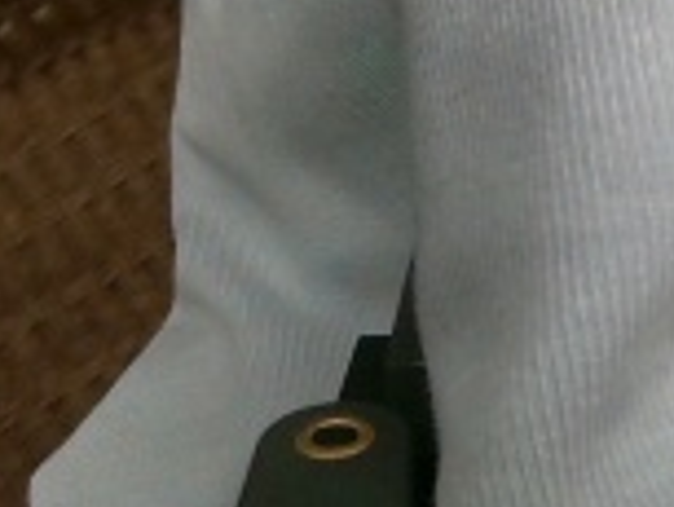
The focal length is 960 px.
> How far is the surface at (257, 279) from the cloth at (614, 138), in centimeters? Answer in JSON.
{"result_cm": 8.0}
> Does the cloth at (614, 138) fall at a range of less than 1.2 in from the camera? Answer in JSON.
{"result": false}
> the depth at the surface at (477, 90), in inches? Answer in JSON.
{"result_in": 2.8}
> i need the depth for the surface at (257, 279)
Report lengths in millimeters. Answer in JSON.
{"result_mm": 140}
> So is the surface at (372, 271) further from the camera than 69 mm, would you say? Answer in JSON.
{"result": true}
